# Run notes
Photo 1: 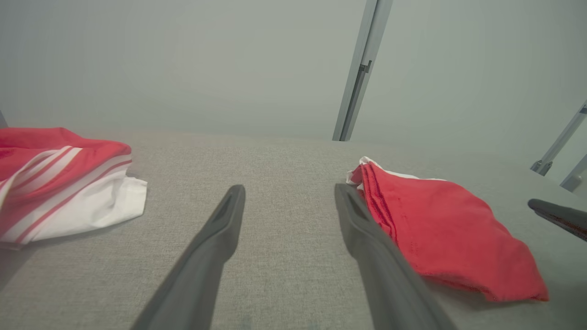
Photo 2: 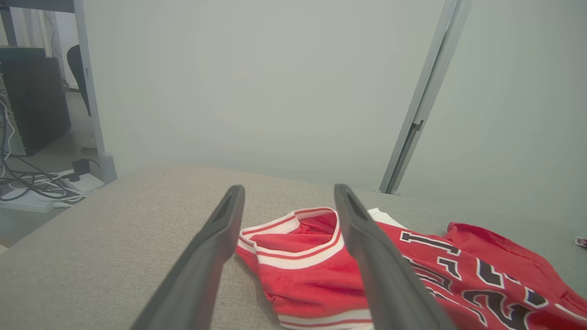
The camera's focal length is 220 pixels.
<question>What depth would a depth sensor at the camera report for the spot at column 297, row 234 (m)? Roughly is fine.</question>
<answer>0.27 metres</answer>
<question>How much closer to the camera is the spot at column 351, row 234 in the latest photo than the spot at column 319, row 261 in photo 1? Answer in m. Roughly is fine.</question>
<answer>0.12 metres</answer>
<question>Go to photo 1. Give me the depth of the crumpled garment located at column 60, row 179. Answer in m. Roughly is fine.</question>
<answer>0.19 metres</answer>
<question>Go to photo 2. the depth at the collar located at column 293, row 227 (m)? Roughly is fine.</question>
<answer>0.29 metres</answer>
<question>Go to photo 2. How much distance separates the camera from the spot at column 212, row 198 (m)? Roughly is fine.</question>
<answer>0.37 metres</answer>
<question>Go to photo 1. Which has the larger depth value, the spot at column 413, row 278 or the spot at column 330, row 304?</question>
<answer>The spot at column 330, row 304</answer>
